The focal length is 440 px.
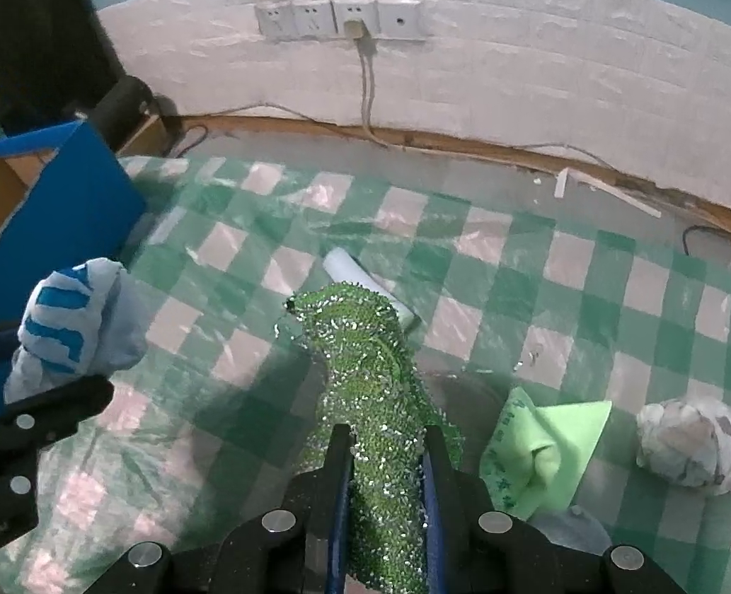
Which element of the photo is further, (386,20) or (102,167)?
(386,20)

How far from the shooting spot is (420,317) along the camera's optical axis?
0.275 m

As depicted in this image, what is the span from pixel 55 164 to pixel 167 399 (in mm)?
200

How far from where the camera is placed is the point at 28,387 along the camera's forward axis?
0.427 ft

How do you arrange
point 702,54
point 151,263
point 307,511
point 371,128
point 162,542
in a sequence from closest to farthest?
point 307,511 < point 162,542 < point 151,263 < point 702,54 < point 371,128

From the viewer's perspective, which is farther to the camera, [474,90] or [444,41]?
[474,90]

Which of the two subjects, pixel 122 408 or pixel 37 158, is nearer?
pixel 122 408

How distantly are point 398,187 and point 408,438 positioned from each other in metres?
0.234

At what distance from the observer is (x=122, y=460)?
23.9 cm

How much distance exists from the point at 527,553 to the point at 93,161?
0.380 m

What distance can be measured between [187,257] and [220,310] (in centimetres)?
5.4

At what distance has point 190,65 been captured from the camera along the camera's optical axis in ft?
2.938

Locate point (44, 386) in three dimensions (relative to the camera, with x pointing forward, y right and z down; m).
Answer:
(0.133, -0.124, 0.031)

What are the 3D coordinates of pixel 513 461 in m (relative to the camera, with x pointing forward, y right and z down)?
(0.190, 0.070, 0.078)

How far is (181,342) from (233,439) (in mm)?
78

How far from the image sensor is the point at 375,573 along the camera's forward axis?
0.081 meters

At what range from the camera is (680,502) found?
19.1cm

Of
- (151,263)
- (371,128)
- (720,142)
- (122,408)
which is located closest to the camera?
(122,408)

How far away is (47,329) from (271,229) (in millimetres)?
200

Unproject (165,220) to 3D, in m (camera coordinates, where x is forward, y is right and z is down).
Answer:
(0.330, -0.164, -0.064)

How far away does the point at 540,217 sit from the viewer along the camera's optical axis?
0.276m

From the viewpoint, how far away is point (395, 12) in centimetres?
65.3

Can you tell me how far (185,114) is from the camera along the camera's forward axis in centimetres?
105.9
